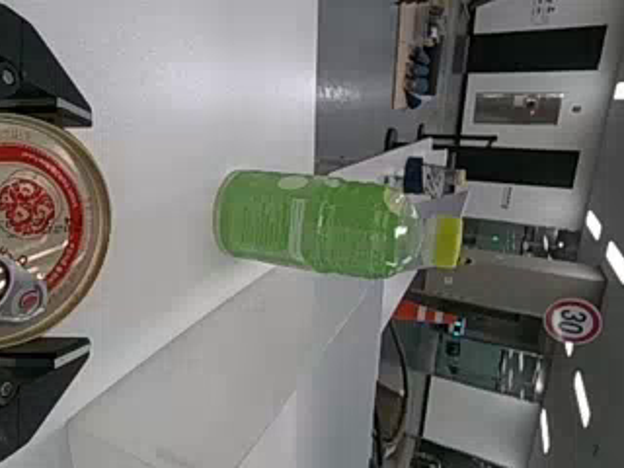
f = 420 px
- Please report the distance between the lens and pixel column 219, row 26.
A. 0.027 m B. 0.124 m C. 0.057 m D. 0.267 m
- D
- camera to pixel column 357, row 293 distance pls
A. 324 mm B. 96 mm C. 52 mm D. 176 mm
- A
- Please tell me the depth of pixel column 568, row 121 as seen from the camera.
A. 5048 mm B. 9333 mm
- B
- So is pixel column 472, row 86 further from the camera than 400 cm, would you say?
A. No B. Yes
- B
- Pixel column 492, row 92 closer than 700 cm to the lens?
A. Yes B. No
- B
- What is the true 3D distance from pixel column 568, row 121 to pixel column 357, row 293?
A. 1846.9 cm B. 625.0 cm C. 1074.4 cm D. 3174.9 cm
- C
